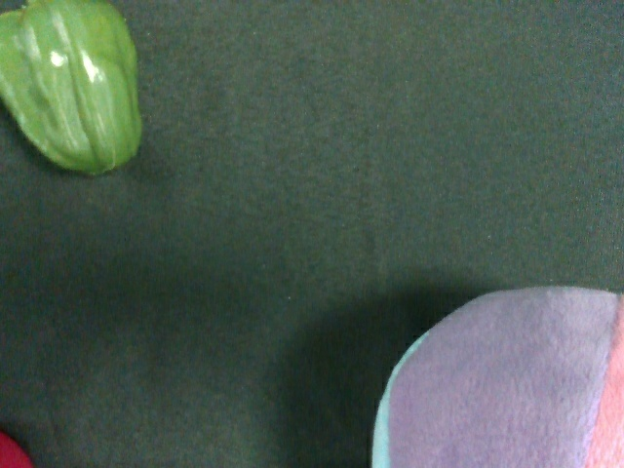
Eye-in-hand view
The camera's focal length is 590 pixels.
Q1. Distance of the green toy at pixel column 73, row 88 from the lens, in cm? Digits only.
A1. 19.1

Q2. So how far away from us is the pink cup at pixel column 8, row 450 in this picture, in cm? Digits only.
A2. 21.8

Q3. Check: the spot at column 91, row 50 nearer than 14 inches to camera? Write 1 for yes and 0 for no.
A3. 1

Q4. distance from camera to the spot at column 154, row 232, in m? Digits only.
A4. 0.229

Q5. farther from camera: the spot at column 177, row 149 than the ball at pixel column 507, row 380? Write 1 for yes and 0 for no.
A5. 1

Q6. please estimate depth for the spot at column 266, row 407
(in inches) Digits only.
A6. 9.0

